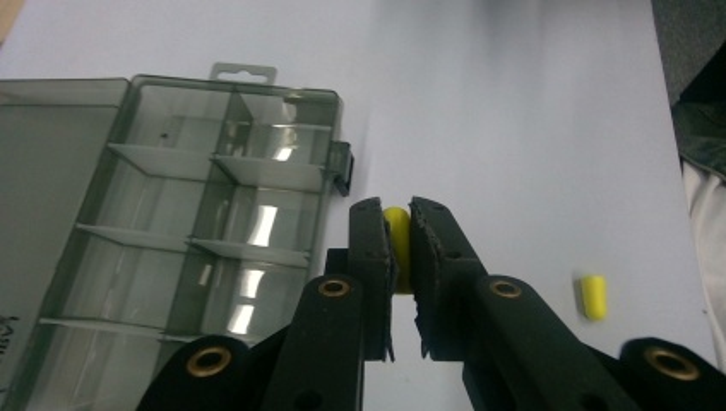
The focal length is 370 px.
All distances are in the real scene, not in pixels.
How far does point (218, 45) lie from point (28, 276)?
203 mm

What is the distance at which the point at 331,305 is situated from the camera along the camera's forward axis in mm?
67

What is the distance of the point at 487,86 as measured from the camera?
0.271m

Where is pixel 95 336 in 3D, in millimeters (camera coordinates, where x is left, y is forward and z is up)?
(158, 218, -77)

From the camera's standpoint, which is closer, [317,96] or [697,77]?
[317,96]

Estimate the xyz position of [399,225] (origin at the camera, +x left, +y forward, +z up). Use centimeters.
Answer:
(-1.0, 10.5, -0.5)

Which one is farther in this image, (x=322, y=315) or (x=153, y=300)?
(x=153, y=300)

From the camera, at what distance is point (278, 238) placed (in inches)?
9.25

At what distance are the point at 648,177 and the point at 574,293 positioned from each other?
0.322ft

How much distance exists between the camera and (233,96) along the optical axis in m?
0.225

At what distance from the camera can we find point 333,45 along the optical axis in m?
0.285

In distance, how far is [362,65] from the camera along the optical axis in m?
0.279

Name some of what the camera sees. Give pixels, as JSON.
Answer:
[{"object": "small yellow plug", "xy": [394, 228]}, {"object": "smoke-grey see-through compartment box", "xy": [172, 223]}]

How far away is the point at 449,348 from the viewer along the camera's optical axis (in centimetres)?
8.0

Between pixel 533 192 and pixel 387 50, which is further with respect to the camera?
pixel 387 50

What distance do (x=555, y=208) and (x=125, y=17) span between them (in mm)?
359

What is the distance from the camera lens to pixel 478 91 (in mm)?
269

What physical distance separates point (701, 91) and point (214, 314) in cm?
61.0
